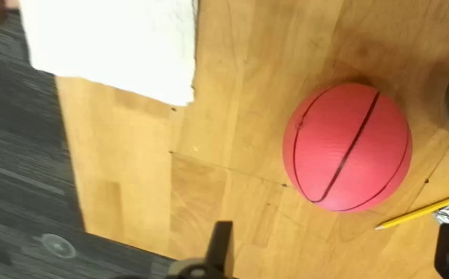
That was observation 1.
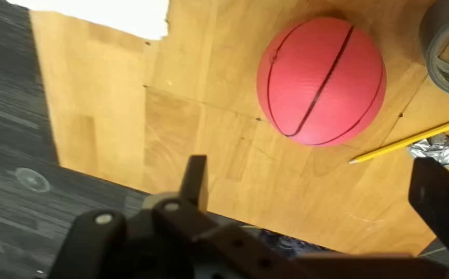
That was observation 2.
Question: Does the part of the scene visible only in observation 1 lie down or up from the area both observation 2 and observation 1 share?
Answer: up

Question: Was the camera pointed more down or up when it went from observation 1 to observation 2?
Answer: down

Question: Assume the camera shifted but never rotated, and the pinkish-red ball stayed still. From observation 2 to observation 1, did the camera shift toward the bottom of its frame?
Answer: no

